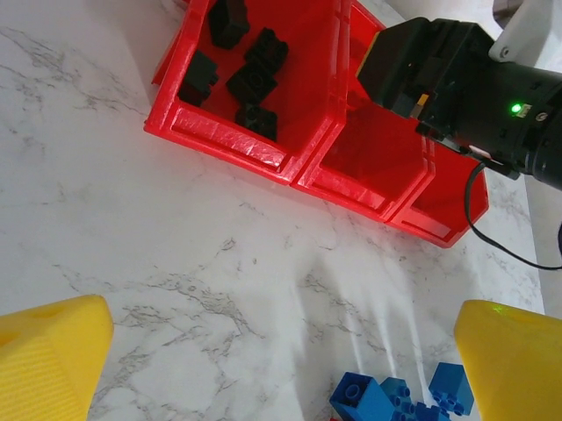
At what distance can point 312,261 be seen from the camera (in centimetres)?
31.8

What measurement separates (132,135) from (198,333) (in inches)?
5.89

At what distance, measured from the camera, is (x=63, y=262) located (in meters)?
0.204

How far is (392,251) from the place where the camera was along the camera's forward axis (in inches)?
15.46

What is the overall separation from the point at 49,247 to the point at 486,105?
0.272 metres

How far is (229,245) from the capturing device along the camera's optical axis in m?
0.272

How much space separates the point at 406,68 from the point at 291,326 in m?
0.216

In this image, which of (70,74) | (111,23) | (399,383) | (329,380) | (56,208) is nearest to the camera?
(56,208)

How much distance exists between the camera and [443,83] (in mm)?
207

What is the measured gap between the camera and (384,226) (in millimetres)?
393

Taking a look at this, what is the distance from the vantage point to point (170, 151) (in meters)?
0.260

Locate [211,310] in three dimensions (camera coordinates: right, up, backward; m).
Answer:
(-0.050, -0.075, -0.252)

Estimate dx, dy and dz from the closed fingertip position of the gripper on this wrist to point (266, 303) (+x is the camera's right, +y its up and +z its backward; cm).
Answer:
(-1.2, -4.8, -18.5)

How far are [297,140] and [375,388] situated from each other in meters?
0.216

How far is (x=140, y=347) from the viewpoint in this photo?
21.8 centimetres

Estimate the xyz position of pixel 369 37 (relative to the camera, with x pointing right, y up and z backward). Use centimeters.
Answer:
(8.9, 17.0, -33.8)

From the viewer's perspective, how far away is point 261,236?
0.957 feet

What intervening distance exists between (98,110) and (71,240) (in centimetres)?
9.2

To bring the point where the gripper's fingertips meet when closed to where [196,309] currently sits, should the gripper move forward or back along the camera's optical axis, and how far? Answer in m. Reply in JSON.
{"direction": "forward", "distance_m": 0.150}

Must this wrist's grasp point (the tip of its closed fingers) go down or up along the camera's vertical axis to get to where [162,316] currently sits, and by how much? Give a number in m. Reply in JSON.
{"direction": "down", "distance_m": 0.043}

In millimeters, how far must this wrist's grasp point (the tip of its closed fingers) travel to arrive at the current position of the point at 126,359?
165

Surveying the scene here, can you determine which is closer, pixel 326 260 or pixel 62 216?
pixel 62 216

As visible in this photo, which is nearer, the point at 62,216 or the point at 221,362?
the point at 62,216

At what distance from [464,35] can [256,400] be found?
28.2cm

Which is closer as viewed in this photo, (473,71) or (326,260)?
(473,71)

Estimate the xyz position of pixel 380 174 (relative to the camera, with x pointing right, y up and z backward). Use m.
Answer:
(0.104, 0.036, -0.356)

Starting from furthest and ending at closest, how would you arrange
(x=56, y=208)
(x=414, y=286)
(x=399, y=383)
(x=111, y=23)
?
1. (x=414, y=286)
2. (x=399, y=383)
3. (x=111, y=23)
4. (x=56, y=208)
